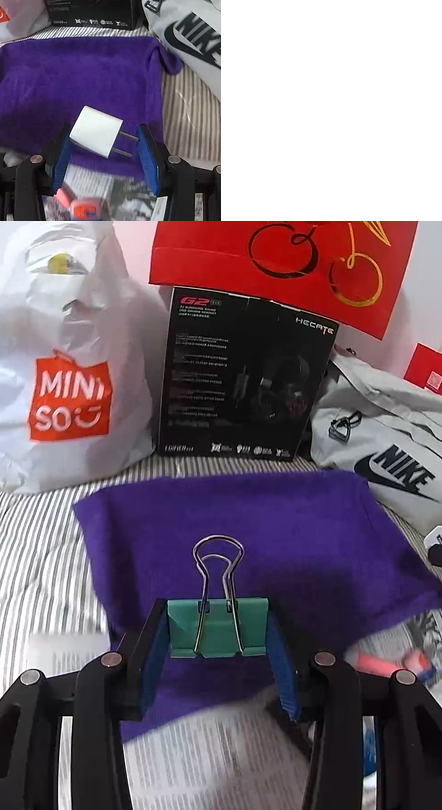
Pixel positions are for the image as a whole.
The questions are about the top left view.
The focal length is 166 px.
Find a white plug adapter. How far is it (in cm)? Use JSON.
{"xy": [95, 134], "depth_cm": 10.0}
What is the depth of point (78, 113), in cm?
23.2
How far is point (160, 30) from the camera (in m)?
0.264
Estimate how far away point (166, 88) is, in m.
0.243
